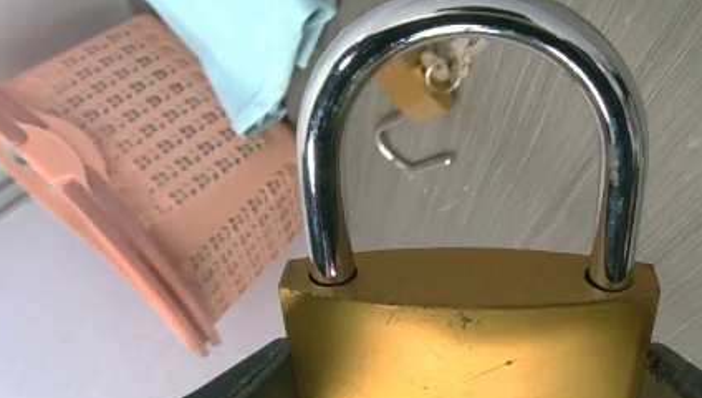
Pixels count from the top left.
What is the Euclidean distance between the padlock at (467, 364) and the basket at (161, 189)? Use a full sentence.
The segment joining the padlock at (467, 364) and the basket at (161, 189) has a length of 51.7 centimetres.
How far is the basket at (161, 189) from me, looking through this camera? Use a full sentence.
The depth of the basket at (161, 189) is 61.2 centimetres.
Hey, which is nearer the camera, the padlock at (467, 364) or the surface at (148, 29)? Use a full sentence.
Of the padlock at (467, 364) and the surface at (148, 29), the camera is closer to the padlock at (467, 364).
which one closer to camera, the surface at (143, 136) or the surface at (517, 393)? Use a full sentence.
When the surface at (143, 136) and the surface at (517, 393) are compared by distance to the camera, the closer is the surface at (517, 393).
